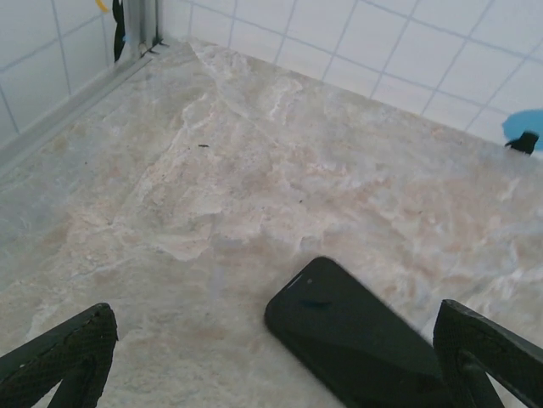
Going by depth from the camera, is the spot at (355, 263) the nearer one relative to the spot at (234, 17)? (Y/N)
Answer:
Y
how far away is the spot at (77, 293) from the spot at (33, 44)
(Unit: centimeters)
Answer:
25.7
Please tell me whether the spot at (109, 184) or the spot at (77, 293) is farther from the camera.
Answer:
spot at (109, 184)
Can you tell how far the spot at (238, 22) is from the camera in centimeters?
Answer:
45.5
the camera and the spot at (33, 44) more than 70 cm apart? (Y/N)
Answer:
N
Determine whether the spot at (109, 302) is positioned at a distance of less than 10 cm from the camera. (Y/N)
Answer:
N
